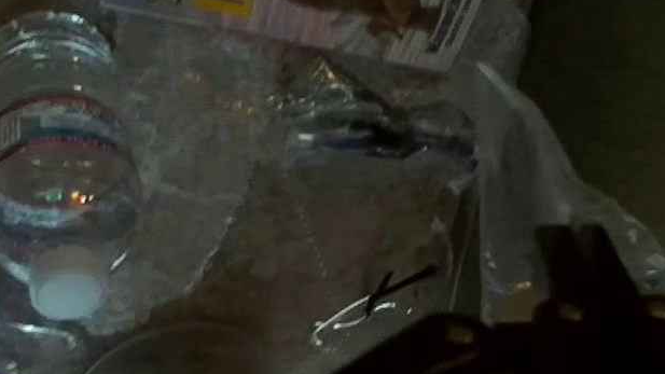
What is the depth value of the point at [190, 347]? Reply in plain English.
From the lens, the point at [190, 347] is about 610 mm away.
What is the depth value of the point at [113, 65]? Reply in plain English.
From the lens, the point at [113, 65] is about 463 mm away.
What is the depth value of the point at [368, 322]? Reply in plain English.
From the lens, the point at [368, 322] is about 668 mm away.
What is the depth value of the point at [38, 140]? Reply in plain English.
From the lens, the point at [38, 140] is about 356 mm away.
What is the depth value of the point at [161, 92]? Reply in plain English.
From the lens, the point at [161, 92] is about 480 mm away.
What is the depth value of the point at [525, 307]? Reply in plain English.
From the lens, the point at [525, 307] is about 163 mm away.
